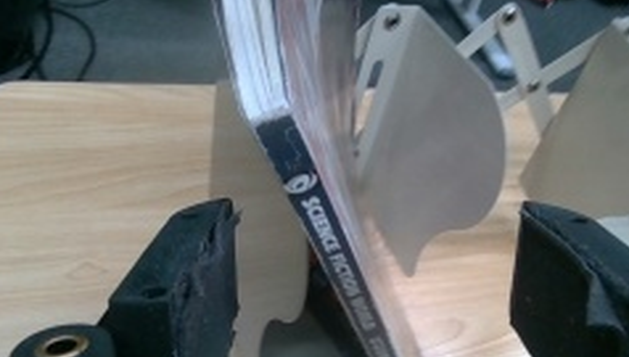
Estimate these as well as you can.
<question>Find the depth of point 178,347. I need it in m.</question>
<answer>Approximately 0.071 meters</answer>
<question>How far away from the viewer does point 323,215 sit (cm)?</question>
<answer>Approximately 9.7 centimeters</answer>
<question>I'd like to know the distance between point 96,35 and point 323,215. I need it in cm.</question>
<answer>Approximately 166.2 centimeters</answer>
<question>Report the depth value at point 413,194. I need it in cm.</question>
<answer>Approximately 32.3 centimeters</answer>
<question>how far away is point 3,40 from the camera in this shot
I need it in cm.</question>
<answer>Approximately 142.3 centimeters</answer>
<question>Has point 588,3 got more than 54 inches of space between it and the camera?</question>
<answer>Yes</answer>
